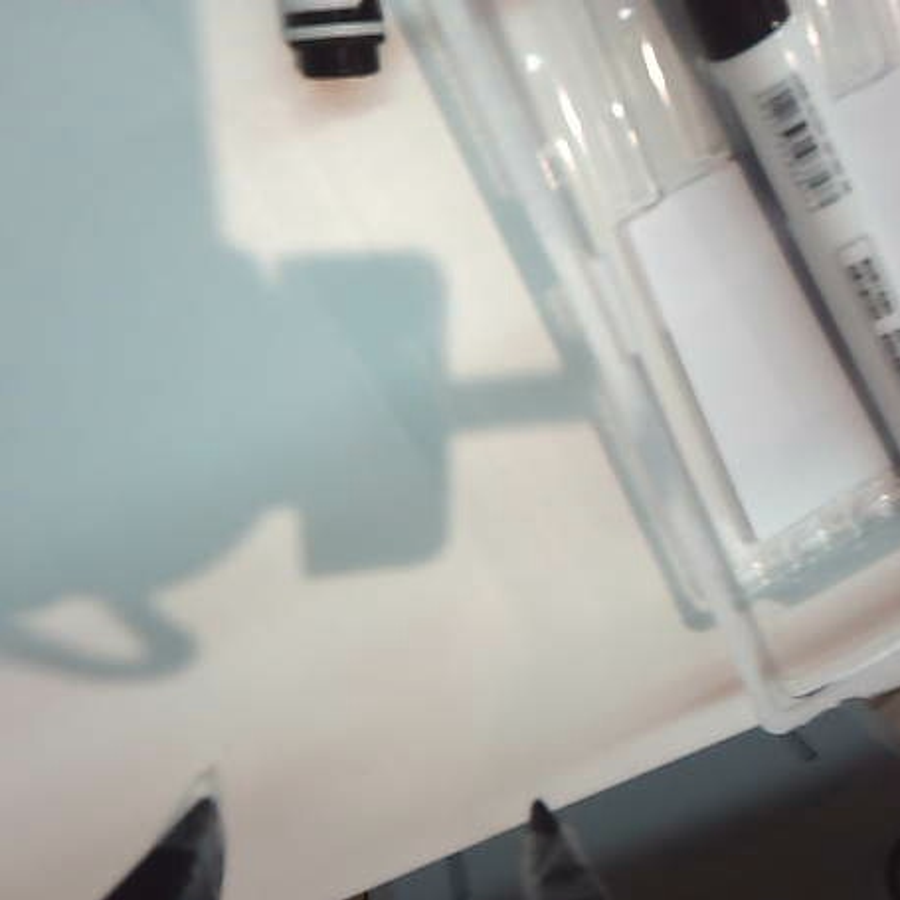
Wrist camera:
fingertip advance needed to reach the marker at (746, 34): 94 mm.
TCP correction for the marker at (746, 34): Right by 54 mm and up by 71 mm.
